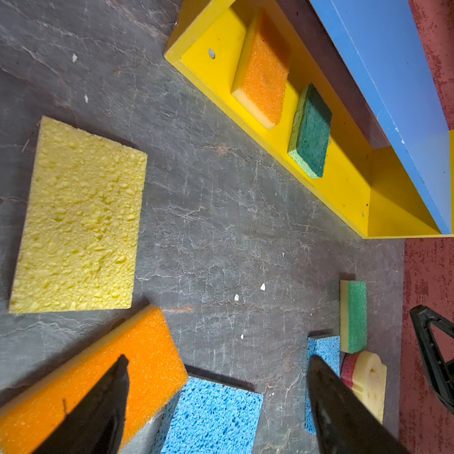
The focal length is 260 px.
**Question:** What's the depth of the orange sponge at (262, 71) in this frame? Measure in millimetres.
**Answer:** approximately 302mm

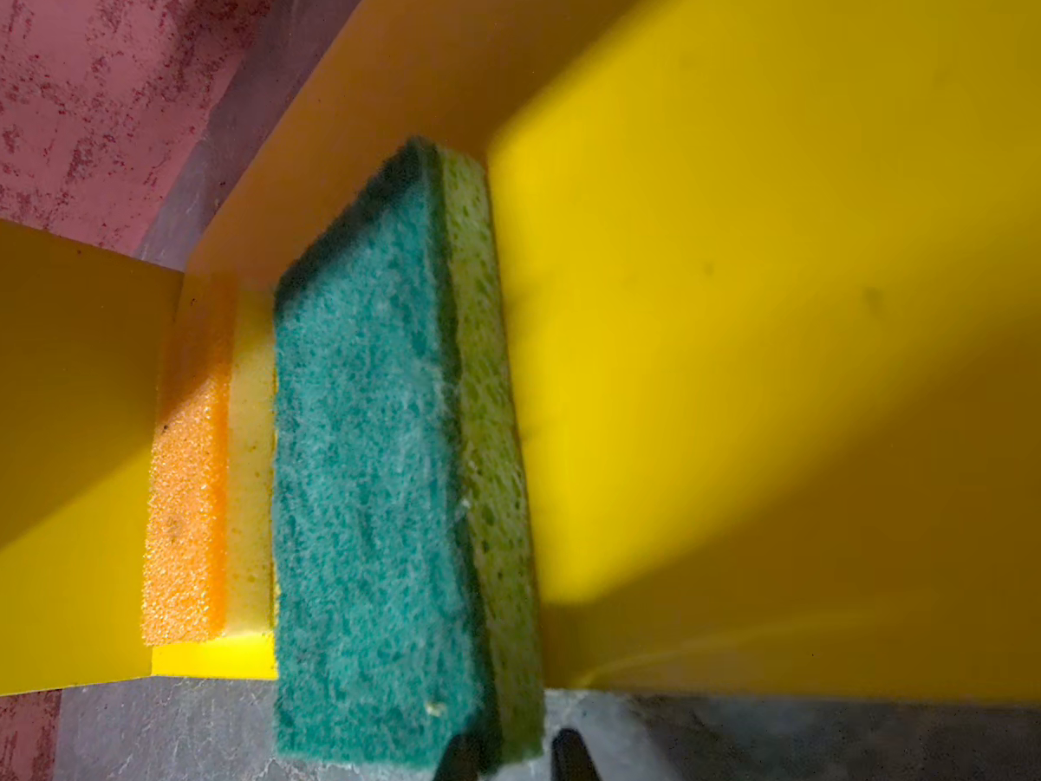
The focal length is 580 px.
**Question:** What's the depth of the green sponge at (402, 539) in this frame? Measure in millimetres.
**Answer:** approximately 108mm

